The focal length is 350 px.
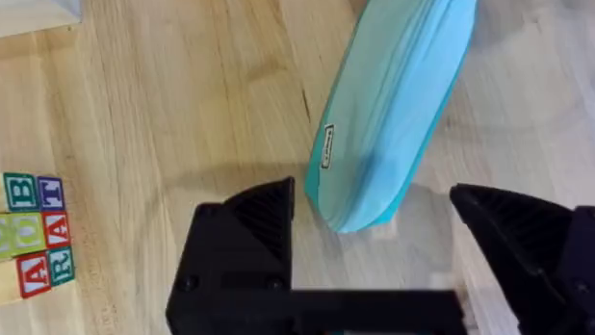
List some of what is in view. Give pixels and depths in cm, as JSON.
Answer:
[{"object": "blocks", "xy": [28, 232], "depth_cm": 26.2}]

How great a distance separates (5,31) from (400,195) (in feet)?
1.241

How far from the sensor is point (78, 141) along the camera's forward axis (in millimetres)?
315

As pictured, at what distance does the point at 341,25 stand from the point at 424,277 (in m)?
0.228

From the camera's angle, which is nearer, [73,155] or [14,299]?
[14,299]

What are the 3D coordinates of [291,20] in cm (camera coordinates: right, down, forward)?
(-0.6, -13.3, 31.8)

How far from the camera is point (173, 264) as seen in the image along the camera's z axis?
0.981 ft

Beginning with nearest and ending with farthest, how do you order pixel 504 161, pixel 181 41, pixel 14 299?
1. pixel 14 299
2. pixel 504 161
3. pixel 181 41

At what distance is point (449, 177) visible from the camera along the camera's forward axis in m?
0.295

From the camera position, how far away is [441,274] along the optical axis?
0.287 metres

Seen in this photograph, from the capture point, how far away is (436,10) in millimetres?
212

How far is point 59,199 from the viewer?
0.302 m

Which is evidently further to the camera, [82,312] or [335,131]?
[82,312]

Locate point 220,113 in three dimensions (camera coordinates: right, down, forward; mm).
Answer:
(-68, -48, 312)

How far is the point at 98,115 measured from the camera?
12.50 inches

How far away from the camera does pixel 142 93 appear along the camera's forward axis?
1.042 ft

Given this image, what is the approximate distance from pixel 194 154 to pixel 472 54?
0.258 metres

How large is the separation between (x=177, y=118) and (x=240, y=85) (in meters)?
0.064
